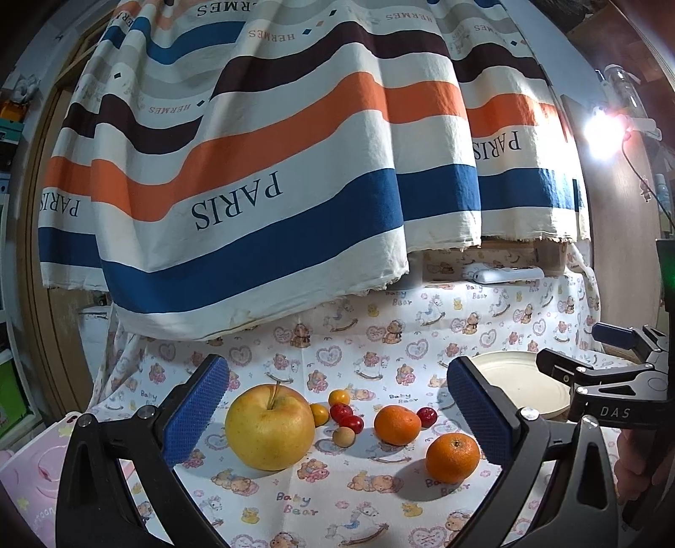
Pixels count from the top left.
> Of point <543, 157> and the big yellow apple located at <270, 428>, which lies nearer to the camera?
The big yellow apple located at <270, 428>.
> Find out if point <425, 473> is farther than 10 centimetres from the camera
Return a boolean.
True
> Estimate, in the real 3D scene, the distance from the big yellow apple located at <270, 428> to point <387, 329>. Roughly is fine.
22 centimetres.
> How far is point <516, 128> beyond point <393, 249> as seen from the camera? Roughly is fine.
4 centimetres.
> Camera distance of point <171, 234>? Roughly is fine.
28 centimetres.
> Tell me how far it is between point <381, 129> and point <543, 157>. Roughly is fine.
29 centimetres.
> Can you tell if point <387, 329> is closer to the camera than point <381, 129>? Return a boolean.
False
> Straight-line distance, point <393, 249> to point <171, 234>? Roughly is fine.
27 centimetres.
